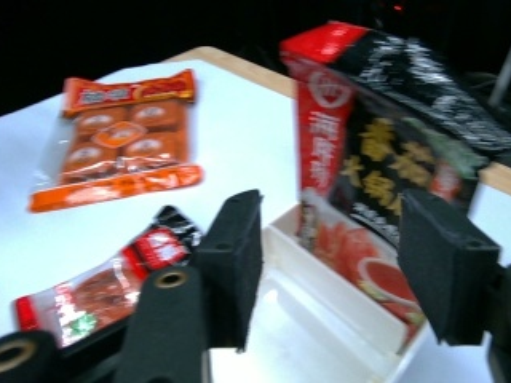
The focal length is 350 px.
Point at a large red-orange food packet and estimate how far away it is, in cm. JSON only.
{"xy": [117, 157], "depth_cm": 39.8}
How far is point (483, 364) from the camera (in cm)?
25.9
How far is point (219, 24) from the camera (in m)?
1.510
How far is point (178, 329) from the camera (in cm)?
5.4
